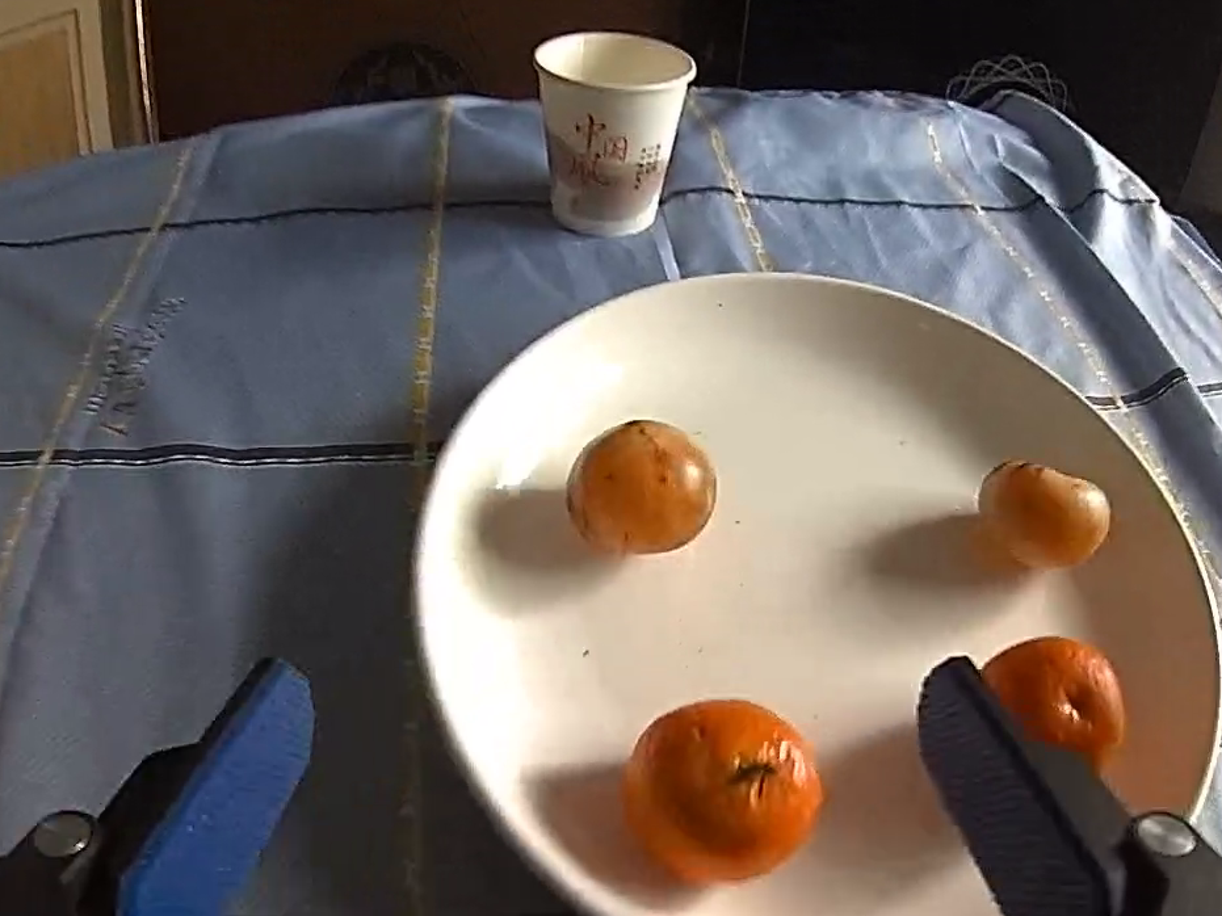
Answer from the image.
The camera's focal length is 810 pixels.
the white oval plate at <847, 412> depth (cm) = 30
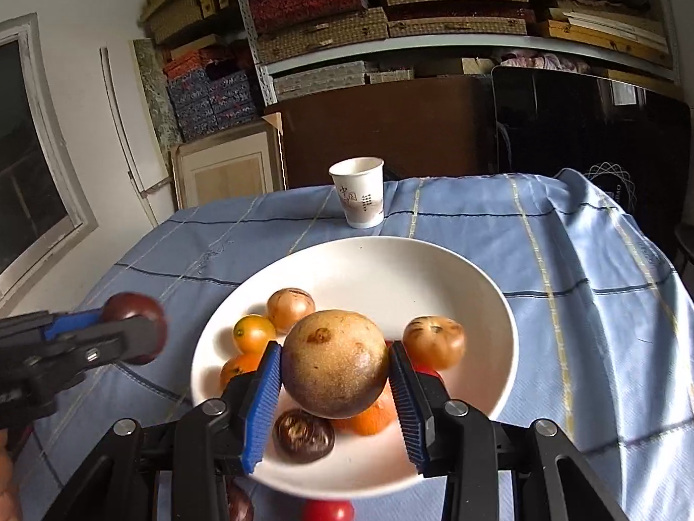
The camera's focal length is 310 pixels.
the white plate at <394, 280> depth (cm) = 30
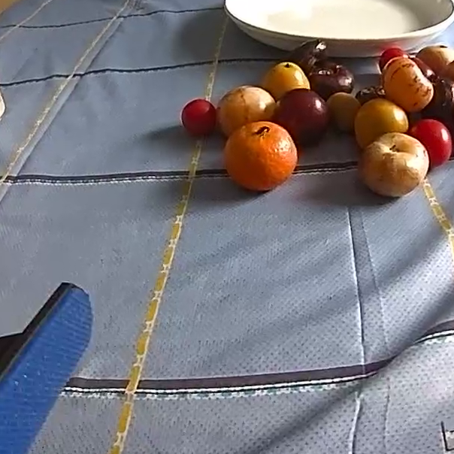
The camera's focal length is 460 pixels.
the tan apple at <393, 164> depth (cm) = 27
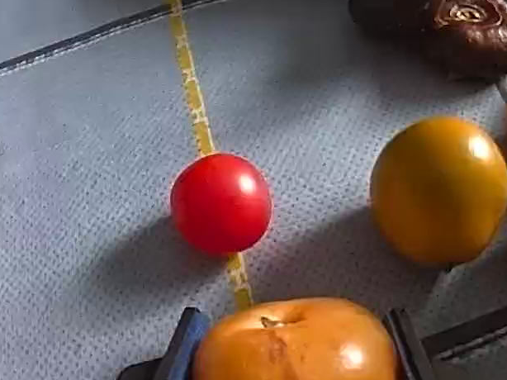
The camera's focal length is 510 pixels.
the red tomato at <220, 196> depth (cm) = 13
